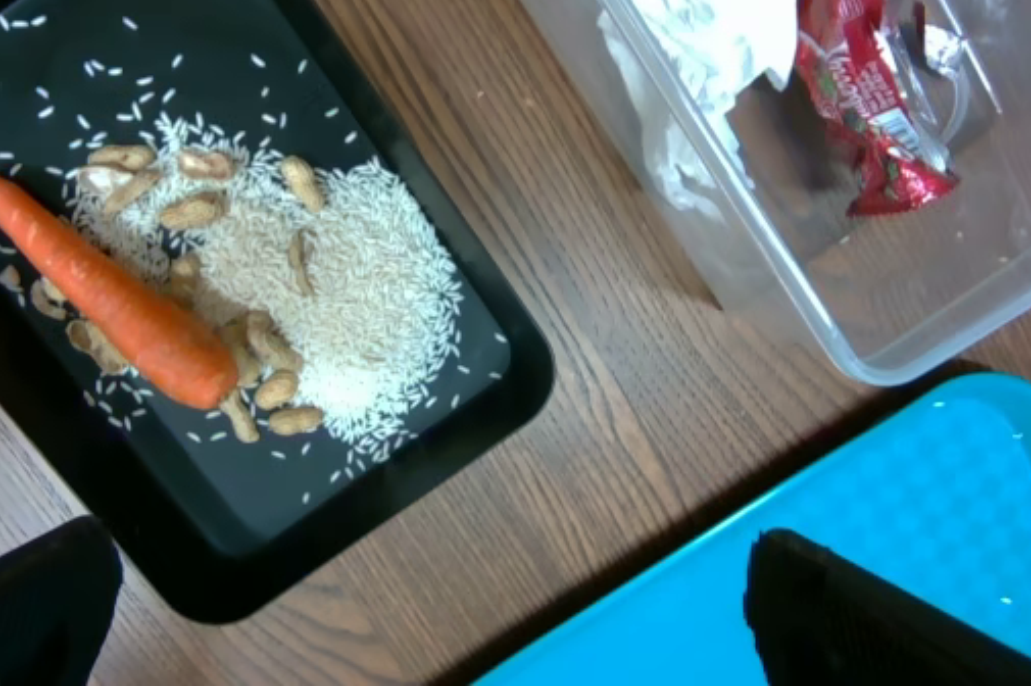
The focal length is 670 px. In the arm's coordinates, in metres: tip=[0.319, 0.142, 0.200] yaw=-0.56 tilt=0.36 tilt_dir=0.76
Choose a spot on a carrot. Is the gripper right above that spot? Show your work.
Carrot: at (158, 335)
Going straight down, the gripper lands at: (391, 347)
Gap right in the image ≈ -0.092 m
Gap up in the image ≈ 0.008 m
Image right, in the arm's axes = (cos(yaw), sin(yaw)) = (cos(-0.56), sin(-0.56)) = (0.847, -0.531)
Image up, in the arm's axes = (-sin(yaw), cos(yaw)) = (0.531, 0.847)
Move = gap right × image right + gap up × image up = -0.092 × (0.847, -0.531) + 0.008 × (0.531, 0.847) = (-0.074, 0.056) m
New position = tip + move = (0.319, 0.142) + (-0.074, 0.056) = (0.245, 0.198) m
Length of the move = √((-0.074)² + 0.056²) = 0.093 m
Lined up (within 0.02 m)? 0.093 ≥ 0.02, so no
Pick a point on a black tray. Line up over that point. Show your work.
Black tray: at (143, 480)
Going straight down, the gripper lands at: (391, 347)
Gap right in the image ≈ -0.110 m
Gap up in the image ≈ -0.061 m
Image right, in the arm's axes = (cos(yaw), sin(yaw)) = (cos(-0.56), sin(-0.56)) = (0.847, -0.531)
Image up, in the arm's axes = (-sin(yaw), cos(yaw)) = (0.531, 0.847)
Move = gap right × image right + gap up × image up = -0.110 × (0.847, -0.531) + (-0.061) × (0.531, 0.847) = (-0.126, 0.007) m
New position = tip + move = (0.319, 0.142) + (-0.126, 0.007) = (0.193, 0.149) m
Length of the move = √((-0.126)² + 0.007²) = 0.126 m
Lined up to begin with (within 0.02 m)? 0.126 ≥ 0.02, so no
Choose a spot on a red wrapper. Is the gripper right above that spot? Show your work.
Red wrapper: at (844, 56)
Going straight down, the gripper lands at: (391, 347)
Gap right in the image ≈ 0.172 m
Gap up in the image ≈ 0.121 m
Image right, in the arm's axes = (cos(yaw), sin(yaw)) = (cos(-0.56), sin(-0.56)) = (0.847, -0.531)
Image up, in the arm's axes = (-sin(yaw), cos(yaw)) = (0.531, 0.847)
Move = gap right × image right + gap up × image up = 0.172 × (0.847, -0.531) + 0.121 × (0.531, 0.847) = (0.210, 0.011) m
New position = tip + move = (0.319, 0.142) + (0.210, 0.011) = (0.529, 0.153) m
Length of the move = √(0.210² + 0.011²) = 0.210 m
Lined up (within 0.02 m)? 0.210 ≥ 0.02, so no
